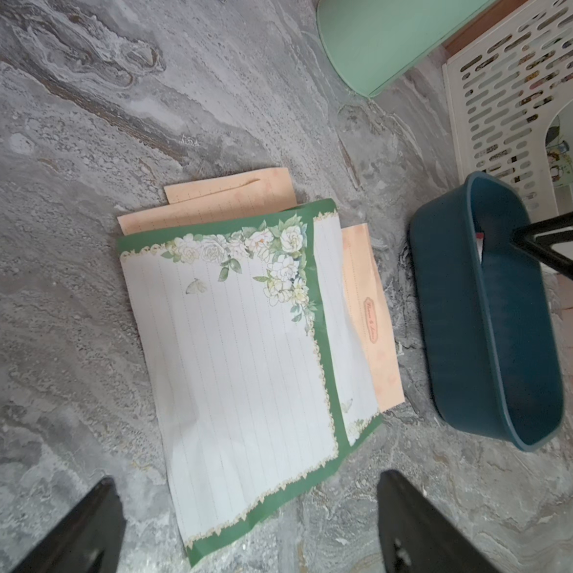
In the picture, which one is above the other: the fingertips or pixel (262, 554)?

The fingertips appear above pixel (262, 554) in the picture.

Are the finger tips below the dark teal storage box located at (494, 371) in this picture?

Yes.

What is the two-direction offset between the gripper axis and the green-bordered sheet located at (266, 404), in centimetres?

To line the gripper up with the green-bordered sheet located at (266, 404) in its own frame, it should move 1.0 centimetres to the right and 5.6 centimetres down.

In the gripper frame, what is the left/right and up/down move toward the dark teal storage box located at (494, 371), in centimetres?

Move 20.2 centimetres to the right and 8.3 centimetres down.

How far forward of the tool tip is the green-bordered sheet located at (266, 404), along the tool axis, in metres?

0.090 metres from the fingertips.

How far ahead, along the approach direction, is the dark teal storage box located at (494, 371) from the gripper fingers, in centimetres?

Estimated 15.4 centimetres.

